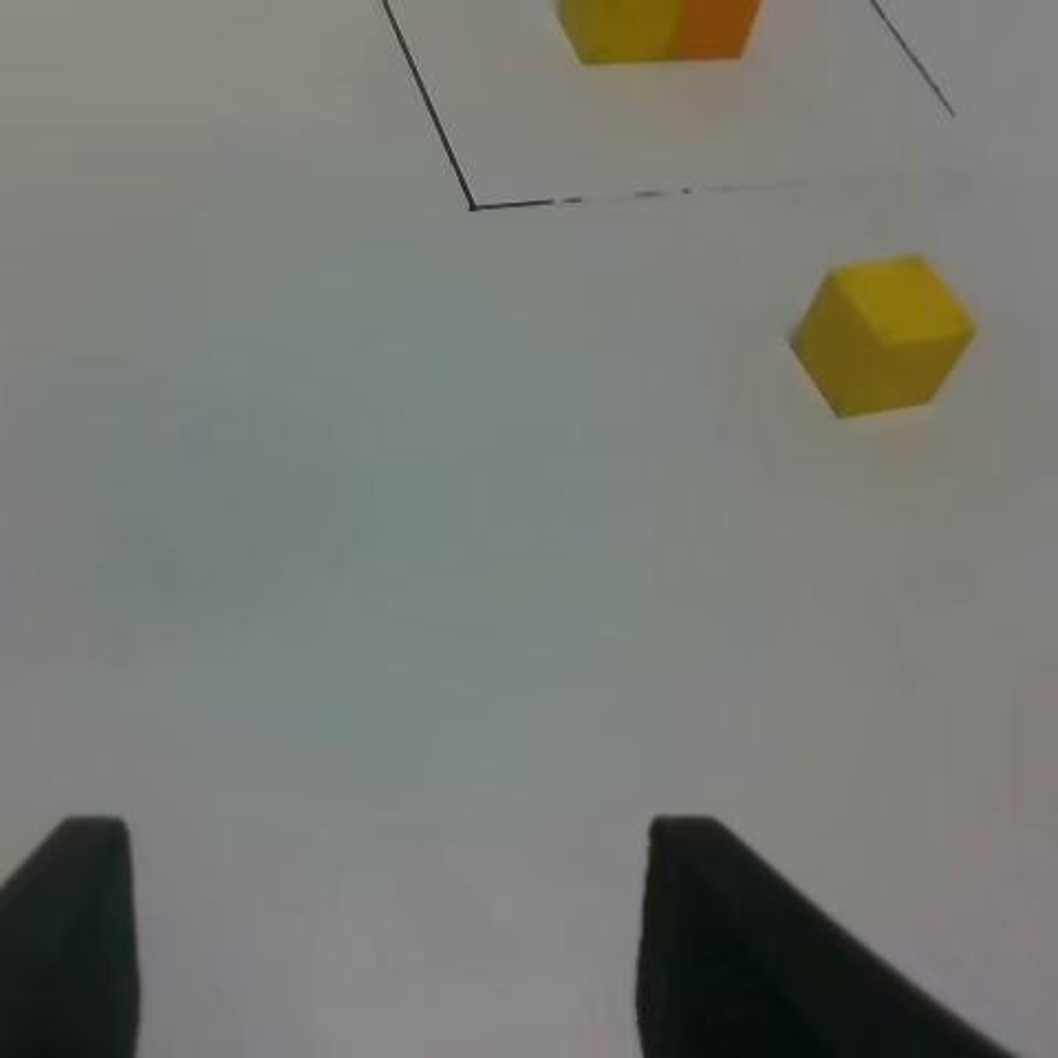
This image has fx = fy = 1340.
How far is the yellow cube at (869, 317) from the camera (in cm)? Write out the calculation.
Real size ≈ 5.7 cm
Endpoints: (835, 270), (927, 399)
Size in pixels = sqrt((927 - 835)^2 + (399 - 270)^2) = 158 px
Depth = focal length * real size / size in pixels = 1340 * 5.7 / 158 = 48.3 cm
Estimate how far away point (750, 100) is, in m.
0.59
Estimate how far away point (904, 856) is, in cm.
38.2
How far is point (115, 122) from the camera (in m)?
0.56
